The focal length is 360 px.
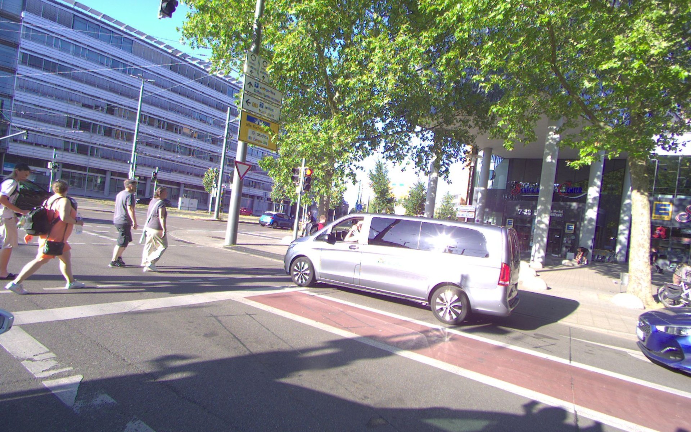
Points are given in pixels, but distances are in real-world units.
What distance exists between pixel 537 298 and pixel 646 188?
18.0 feet

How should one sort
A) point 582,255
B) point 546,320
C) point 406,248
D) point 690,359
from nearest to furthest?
point 690,359 → point 406,248 → point 546,320 → point 582,255

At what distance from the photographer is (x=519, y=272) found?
6663mm

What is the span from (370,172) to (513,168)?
15268mm

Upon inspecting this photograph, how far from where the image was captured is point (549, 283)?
48.5ft

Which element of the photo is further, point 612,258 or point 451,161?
point 612,258

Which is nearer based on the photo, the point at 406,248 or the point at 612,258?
the point at 406,248

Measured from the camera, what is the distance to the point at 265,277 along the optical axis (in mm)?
8953

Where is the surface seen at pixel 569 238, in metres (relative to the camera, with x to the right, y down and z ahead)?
(19.10, 1.10, 30.56)

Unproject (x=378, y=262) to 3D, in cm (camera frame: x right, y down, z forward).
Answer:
(64, 71, 719)

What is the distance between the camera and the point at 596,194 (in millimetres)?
27140

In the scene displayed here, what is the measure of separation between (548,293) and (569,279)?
8026 mm

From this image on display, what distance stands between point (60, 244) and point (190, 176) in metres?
65.3

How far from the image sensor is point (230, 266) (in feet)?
32.4

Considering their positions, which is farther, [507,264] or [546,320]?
[546,320]

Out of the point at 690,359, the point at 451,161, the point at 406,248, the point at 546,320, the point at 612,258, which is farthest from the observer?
the point at 612,258

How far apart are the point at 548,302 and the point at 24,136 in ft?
203

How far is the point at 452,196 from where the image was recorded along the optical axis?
5354 centimetres

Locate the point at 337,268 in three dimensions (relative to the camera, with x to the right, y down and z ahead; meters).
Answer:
(-0.22, 0.90, 7.75)

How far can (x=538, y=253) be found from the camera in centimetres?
2286

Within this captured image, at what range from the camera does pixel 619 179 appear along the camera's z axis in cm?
3641

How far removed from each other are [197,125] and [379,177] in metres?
42.5

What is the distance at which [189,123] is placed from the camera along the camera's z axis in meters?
63.8
